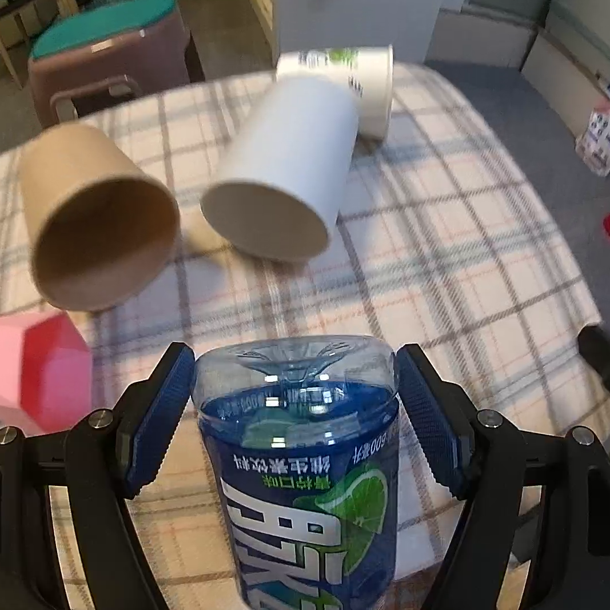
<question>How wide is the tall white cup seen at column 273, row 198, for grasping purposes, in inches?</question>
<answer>The width of the tall white cup seen at column 273, row 198 is 2.5 in.</answer>
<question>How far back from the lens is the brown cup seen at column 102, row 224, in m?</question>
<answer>The brown cup seen at column 102, row 224 is at a depth of 0.216 m.</answer>
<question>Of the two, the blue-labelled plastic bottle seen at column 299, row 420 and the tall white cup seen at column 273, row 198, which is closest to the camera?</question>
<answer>The blue-labelled plastic bottle seen at column 299, row 420 and the tall white cup seen at column 273, row 198 differ in depth, and the closer of them is the blue-labelled plastic bottle.</answer>
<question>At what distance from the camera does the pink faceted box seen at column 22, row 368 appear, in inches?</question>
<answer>The distance from the camera to the pink faceted box seen at column 22, row 368 is 4.6 in.</answer>
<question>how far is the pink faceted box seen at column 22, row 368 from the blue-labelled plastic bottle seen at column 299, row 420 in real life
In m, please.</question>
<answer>A straight line from the blue-labelled plastic bottle seen at column 299, row 420 to the pink faceted box seen at column 22, row 368 would be 0.126 m long.</answer>
